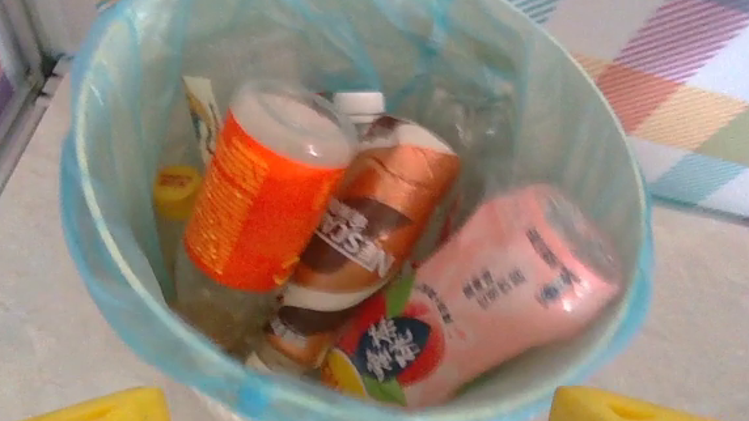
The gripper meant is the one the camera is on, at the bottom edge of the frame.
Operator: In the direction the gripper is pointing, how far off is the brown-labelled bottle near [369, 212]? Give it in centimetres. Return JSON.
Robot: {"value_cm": 16.2}
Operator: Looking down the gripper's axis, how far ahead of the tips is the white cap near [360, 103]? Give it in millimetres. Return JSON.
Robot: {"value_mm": 261}
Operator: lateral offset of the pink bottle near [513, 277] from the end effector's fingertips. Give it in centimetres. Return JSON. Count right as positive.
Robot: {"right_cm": 6.4}
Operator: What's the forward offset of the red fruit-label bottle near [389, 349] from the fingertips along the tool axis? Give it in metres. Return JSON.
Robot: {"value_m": 0.135}
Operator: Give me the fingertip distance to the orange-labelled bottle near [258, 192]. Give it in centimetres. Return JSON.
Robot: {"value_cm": 13.8}
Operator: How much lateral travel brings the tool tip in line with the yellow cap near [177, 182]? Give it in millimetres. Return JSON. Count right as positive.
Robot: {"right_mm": -99}
